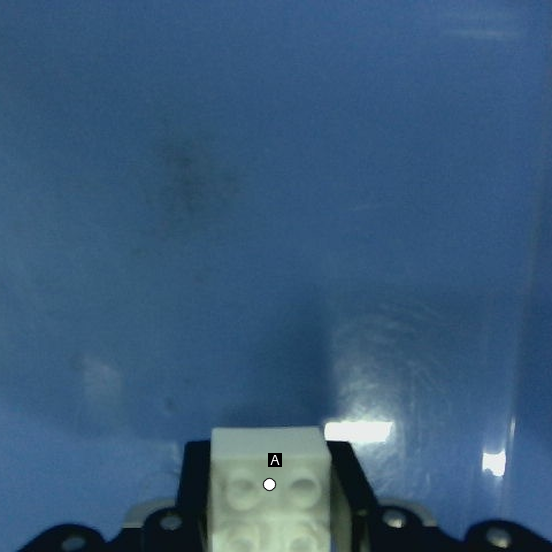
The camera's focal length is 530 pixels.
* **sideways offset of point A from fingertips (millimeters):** left by 2
